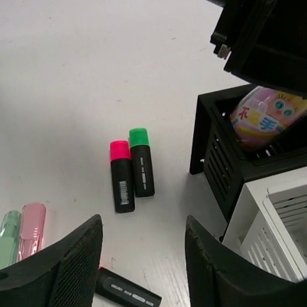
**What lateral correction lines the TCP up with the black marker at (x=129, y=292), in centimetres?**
Left: 2.0 centimetres

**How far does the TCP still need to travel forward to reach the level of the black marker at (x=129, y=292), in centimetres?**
3.3 centimetres

